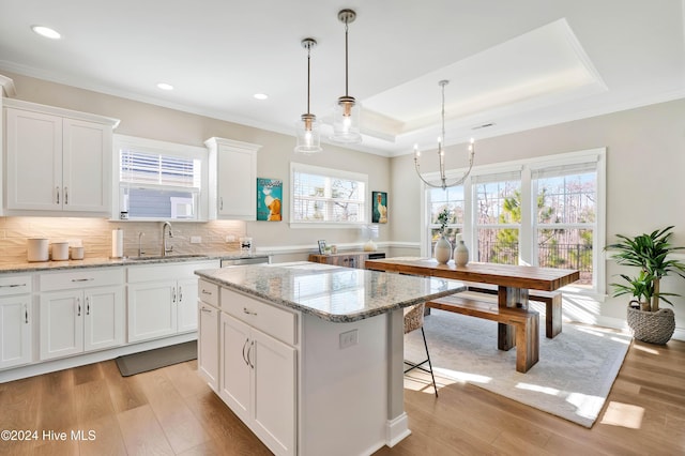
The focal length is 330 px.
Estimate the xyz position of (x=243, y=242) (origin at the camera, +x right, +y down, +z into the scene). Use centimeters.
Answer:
(-137, 20, 453)

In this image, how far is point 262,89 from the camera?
3689 millimetres

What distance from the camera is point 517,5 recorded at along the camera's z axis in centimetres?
228

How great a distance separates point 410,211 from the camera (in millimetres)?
6477

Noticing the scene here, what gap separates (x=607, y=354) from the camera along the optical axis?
329cm

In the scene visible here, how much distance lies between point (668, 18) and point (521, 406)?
3.06m

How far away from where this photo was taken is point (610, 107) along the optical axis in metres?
4.12

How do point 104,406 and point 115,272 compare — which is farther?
point 115,272

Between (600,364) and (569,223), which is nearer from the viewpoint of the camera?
(600,364)

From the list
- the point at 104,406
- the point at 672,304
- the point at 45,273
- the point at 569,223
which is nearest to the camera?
the point at 104,406

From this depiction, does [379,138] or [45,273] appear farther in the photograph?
[379,138]

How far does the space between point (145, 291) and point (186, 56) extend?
233 centimetres

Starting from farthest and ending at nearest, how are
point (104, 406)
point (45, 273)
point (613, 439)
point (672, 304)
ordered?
point (672, 304), point (45, 273), point (104, 406), point (613, 439)

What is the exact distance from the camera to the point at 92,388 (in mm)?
2678

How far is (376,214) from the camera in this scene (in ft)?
21.2

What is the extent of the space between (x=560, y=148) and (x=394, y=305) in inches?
171

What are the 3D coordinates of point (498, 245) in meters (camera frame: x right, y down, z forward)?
(2.50, 0.28, 5.27)

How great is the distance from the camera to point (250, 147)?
176 inches

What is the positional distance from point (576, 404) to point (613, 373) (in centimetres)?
84

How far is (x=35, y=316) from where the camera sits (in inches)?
111

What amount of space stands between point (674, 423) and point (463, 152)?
4243 millimetres

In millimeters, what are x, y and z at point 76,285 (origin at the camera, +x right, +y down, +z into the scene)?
(-2436, 524, 3004)

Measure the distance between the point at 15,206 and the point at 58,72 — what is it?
4.60 feet
